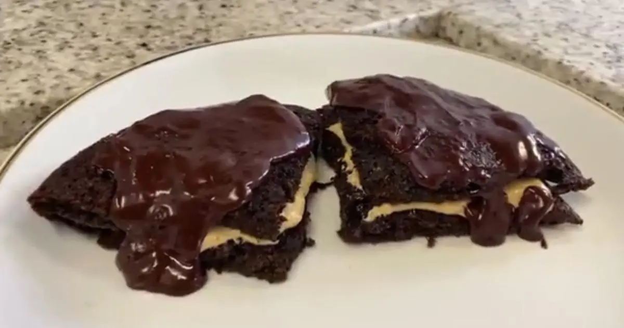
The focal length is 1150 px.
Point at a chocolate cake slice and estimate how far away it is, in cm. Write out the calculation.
Position in the image: (195, 192)
Edges: (40, 215), (315, 172)
Apparent span = sqrt((315 - 40)^2 + (215 - 172)^2) = 278 px
Real span: about 9.5 cm
Depth = focal length * real span / apparent span = 1150 * 9.5 / 278 = 39.3 cm
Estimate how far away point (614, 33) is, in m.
0.529
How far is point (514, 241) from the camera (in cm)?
41.2
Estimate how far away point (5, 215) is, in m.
0.394
